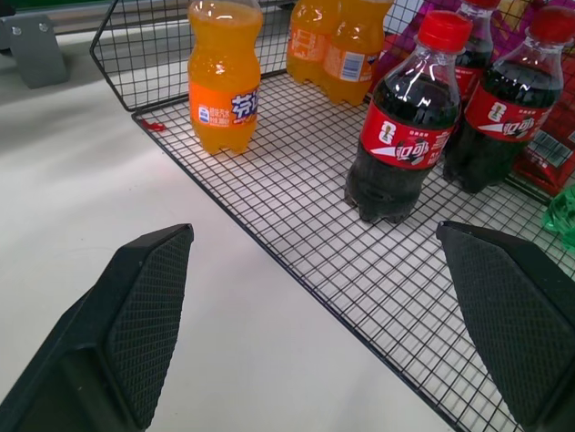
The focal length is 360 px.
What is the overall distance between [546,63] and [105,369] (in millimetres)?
343

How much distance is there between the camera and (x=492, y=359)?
77mm

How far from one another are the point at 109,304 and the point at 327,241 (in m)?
0.236

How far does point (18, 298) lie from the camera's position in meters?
0.219

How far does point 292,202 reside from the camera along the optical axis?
0.313 m

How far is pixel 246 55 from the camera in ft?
0.942

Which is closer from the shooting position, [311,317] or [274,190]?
[311,317]

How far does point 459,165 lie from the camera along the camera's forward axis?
0.342m

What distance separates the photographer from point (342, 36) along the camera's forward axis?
1.272 ft

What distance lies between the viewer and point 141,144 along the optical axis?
33.9 cm

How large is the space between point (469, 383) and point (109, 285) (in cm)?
23.3

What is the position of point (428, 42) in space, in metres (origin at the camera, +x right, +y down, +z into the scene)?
(0.086, -0.106, 0.219)

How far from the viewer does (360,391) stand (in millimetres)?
211

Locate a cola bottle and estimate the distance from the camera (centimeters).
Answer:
[400,121], 23.9 centimeters

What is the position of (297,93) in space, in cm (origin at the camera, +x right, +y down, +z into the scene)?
(1.2, -15.3, 44.8)

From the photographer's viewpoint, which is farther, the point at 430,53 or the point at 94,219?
the point at 94,219

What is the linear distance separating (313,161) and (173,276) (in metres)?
0.286
